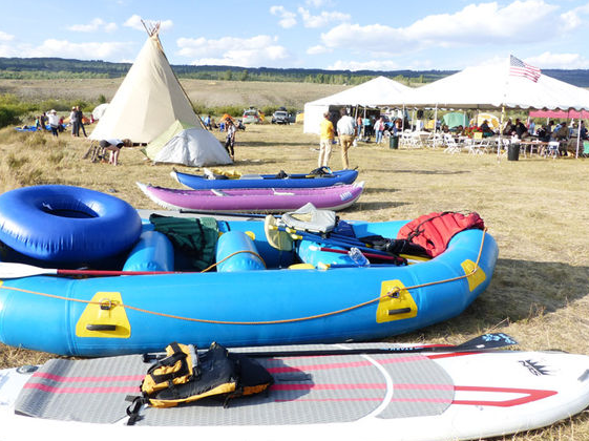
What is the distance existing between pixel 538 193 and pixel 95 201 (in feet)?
31.0

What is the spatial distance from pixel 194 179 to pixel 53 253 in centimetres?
519

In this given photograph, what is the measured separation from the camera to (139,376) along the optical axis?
10.1ft

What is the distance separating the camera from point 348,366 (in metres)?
3.25

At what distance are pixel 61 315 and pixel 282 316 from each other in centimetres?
152

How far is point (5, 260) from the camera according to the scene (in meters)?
4.05

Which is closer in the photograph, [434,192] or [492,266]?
[492,266]

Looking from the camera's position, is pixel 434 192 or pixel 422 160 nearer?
pixel 434 192

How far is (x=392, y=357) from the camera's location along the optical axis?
3.39 meters

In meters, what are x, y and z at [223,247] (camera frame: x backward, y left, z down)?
(-4.42, 0.65, 0.24)

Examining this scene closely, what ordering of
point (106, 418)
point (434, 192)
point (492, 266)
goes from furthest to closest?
point (434, 192)
point (492, 266)
point (106, 418)

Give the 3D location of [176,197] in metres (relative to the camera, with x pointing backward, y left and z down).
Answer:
(-7.62, 1.85, -0.36)

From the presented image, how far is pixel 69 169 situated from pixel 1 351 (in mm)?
9425

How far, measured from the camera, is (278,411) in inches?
111

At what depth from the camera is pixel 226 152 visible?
14.3 metres

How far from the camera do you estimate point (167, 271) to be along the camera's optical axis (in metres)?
4.04

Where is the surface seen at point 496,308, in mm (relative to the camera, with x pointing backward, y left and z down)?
(-4649, -1940, 843)

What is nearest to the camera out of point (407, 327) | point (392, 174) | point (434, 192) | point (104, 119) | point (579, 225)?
point (407, 327)

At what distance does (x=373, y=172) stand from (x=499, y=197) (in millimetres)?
4191

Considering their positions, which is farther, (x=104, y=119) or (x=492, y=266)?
(x=104, y=119)

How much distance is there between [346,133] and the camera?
475 inches

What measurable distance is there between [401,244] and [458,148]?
16.6 m

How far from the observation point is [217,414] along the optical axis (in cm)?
277
